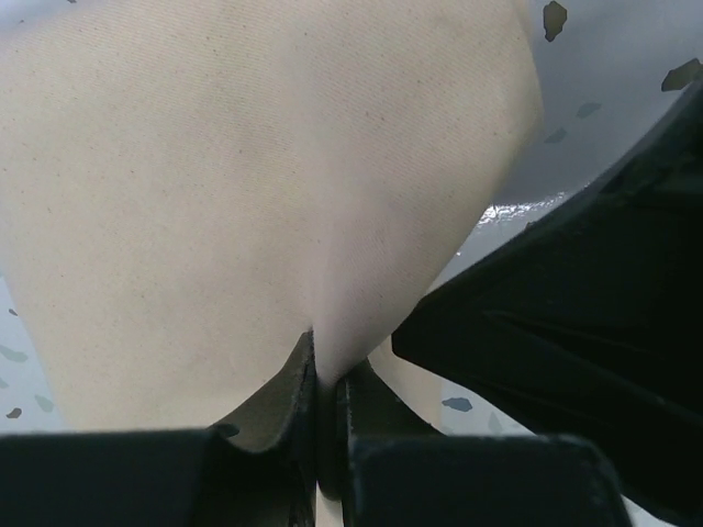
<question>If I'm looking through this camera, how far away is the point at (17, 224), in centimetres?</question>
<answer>About 20.3 cm.</answer>
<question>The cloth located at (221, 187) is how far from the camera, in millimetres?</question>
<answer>About 186 mm.</answer>
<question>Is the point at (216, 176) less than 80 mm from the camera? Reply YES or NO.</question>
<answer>NO.</answer>
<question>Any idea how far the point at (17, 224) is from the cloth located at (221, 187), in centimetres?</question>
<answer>About 10.7 cm.</answer>
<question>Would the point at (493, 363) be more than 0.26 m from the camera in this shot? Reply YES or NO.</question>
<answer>NO.</answer>
